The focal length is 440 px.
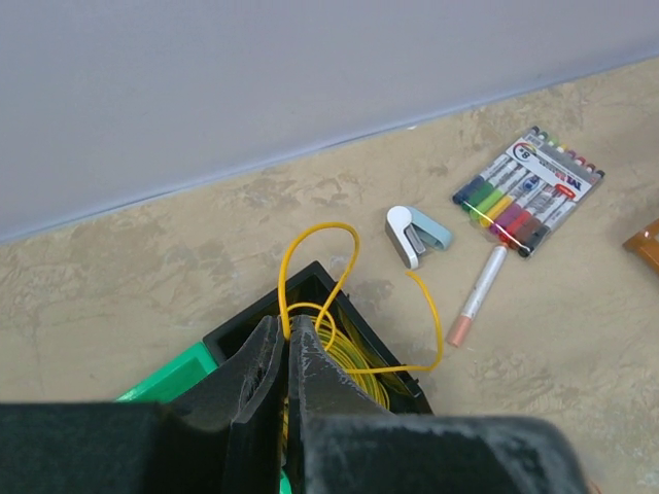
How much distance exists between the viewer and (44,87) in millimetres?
360

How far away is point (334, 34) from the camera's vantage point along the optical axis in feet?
1.320

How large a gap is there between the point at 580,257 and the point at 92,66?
0.495 meters

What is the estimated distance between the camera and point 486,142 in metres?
0.530

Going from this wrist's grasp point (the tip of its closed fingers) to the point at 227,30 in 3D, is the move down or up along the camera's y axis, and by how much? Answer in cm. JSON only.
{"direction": "up", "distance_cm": 20.7}

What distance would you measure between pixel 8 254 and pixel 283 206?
32.7 centimetres

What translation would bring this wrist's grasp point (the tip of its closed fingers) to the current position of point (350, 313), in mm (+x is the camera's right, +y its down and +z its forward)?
(31, 29, 222)

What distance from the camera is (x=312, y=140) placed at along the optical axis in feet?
1.739

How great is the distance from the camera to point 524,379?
41.9 centimetres

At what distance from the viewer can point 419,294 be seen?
1.498 feet

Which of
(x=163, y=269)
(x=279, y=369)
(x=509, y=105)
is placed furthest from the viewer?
(x=509, y=105)

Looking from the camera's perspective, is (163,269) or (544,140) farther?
(544,140)

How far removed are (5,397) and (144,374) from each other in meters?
0.145

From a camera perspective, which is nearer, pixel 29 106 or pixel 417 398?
pixel 417 398

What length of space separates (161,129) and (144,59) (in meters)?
0.086

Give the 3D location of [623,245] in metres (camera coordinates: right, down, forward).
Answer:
(0.305, -0.002, 0.468)

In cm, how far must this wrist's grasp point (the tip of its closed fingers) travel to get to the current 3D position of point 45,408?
11.7

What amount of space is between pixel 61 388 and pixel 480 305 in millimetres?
429

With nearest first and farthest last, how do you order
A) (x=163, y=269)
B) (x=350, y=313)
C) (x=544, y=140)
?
(x=350, y=313) → (x=163, y=269) → (x=544, y=140)

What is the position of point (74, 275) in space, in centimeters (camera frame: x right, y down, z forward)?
(-28.6, 3.2, 48.2)

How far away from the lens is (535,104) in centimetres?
54.9

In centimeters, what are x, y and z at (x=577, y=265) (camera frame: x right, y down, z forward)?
(25.4, 1.9, 46.3)

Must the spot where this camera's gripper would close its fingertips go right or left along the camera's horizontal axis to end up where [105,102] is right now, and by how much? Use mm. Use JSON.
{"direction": "left", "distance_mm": 190}

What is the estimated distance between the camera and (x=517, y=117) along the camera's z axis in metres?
0.542

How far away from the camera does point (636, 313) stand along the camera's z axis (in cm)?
43.9

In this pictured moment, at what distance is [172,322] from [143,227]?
123 mm

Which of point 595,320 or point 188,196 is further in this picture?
point 188,196
